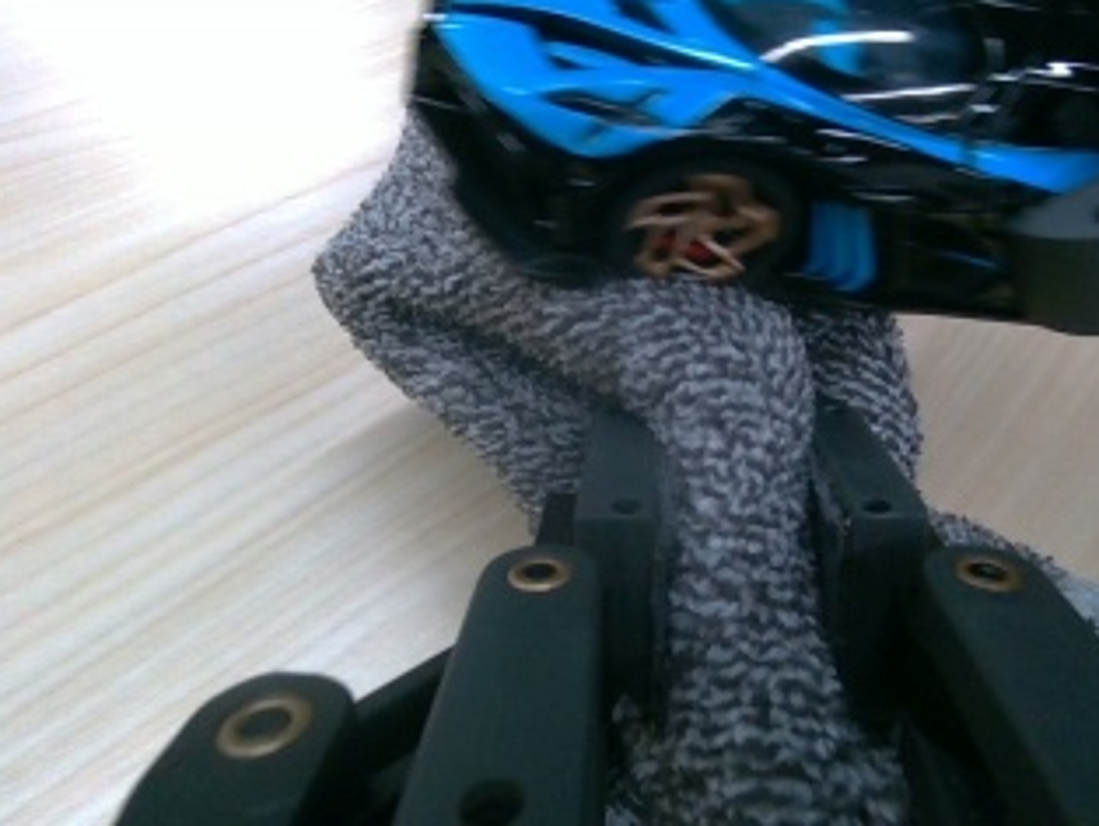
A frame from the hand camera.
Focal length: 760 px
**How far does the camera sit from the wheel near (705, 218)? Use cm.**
Around 9 cm.

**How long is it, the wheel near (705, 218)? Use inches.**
Around 1 in.

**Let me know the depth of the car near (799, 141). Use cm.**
Around 9 cm.

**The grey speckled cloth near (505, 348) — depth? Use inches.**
Around 4 in.

